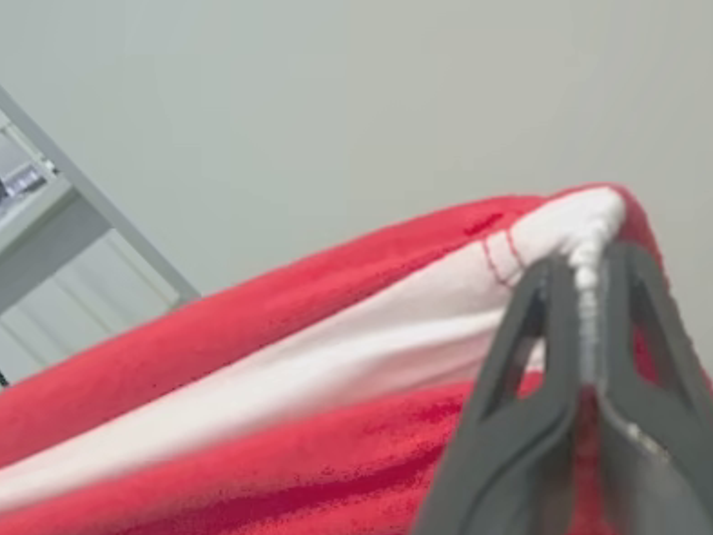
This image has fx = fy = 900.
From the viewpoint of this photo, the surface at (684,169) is 19.1 in away.
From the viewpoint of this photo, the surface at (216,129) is 25.2 in away.
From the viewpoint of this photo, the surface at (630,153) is 19.6 in away.
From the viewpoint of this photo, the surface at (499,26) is 19.2 in away.
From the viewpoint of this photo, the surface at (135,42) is 24.8 in away.
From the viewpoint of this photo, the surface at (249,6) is 22.2 in away.
